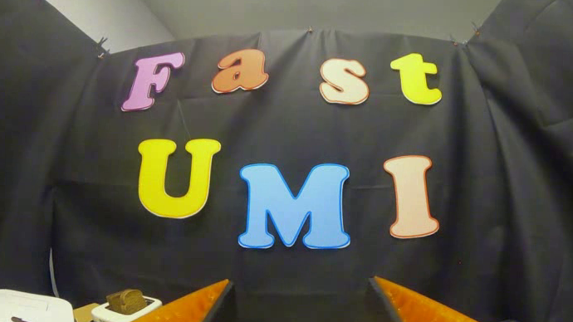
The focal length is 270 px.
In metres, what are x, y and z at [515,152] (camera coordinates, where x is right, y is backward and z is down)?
(0.751, -0.638, -0.041)

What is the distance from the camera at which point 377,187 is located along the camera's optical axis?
2.639 ft

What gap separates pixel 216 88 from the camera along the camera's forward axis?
97.0 cm

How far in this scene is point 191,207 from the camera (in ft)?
2.700

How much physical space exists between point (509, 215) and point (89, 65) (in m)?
1.962

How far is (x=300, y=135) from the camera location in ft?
2.904

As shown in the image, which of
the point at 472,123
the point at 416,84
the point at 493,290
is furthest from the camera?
the point at 416,84

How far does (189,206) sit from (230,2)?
2197 millimetres

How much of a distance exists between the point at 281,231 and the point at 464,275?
0.617 meters

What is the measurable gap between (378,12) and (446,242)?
2.183 metres

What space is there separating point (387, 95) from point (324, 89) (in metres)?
0.240

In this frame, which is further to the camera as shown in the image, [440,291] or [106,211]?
[106,211]

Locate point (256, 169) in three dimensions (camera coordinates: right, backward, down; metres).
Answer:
(-0.098, -0.854, 0.032)

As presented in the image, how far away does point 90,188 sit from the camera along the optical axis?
0.859m

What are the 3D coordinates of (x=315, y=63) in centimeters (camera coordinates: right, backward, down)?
(11.0, -99.6, -44.2)

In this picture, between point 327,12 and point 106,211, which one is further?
point 327,12

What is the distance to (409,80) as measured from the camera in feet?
3.031

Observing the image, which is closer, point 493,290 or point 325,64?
point 493,290

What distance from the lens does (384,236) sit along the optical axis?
2.468ft

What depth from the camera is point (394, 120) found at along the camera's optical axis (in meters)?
0.880

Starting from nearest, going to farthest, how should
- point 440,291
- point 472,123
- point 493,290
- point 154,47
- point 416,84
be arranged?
1. point 493,290
2. point 440,291
3. point 472,123
4. point 416,84
5. point 154,47

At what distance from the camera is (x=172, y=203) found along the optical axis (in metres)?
0.830

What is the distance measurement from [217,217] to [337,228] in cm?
37.9
